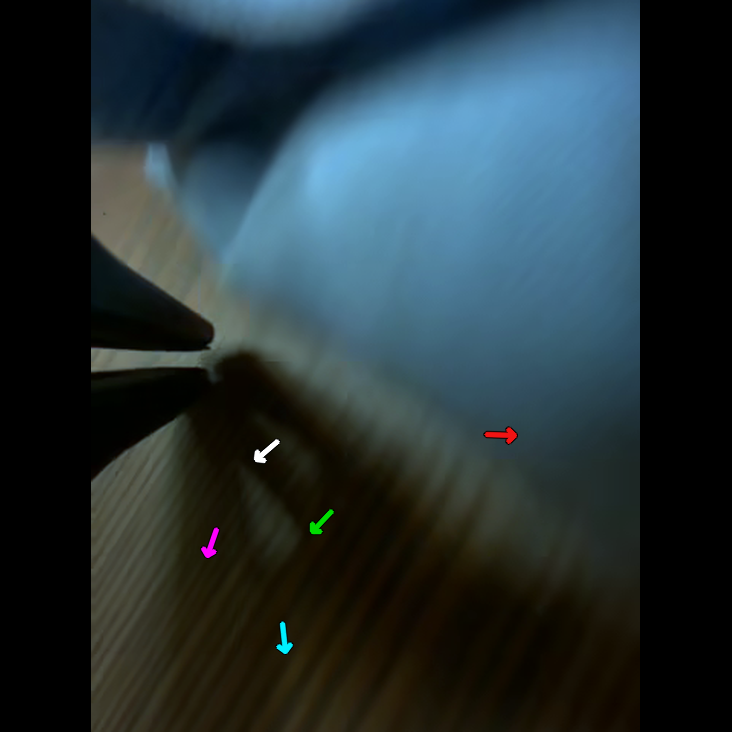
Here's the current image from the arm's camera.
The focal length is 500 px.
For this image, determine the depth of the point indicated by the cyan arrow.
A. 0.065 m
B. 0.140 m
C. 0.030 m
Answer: A
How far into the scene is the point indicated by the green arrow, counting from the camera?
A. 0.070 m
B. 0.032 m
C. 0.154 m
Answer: A
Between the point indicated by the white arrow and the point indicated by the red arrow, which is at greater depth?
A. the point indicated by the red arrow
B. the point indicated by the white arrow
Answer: B
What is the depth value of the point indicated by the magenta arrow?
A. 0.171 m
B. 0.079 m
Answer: B
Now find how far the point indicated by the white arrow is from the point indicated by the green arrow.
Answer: 0.017 m.
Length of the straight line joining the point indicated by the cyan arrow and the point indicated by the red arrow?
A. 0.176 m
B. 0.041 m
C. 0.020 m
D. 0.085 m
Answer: B
